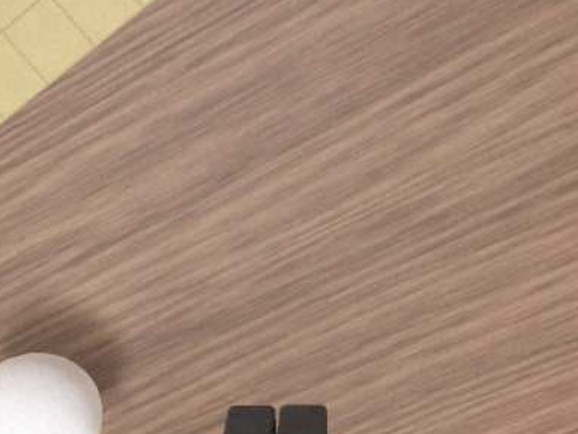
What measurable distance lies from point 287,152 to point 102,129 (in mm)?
74

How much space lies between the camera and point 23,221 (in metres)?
0.298

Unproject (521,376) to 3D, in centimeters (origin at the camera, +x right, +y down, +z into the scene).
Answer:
(10.9, 7.4, 31.5)

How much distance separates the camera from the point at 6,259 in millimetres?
306

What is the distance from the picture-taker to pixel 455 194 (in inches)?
10.98

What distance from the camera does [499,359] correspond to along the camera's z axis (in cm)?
31.2

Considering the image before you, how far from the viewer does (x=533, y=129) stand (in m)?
0.265

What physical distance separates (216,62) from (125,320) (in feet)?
0.415

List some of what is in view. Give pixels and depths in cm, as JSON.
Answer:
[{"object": "ball", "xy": [30, 422], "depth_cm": 28.0}]

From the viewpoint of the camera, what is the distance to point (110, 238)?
0.299 m

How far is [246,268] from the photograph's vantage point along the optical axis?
30.0 centimetres

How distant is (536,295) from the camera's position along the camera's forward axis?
296 mm

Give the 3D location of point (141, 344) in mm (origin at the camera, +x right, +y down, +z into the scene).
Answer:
(-67, 58, 321)
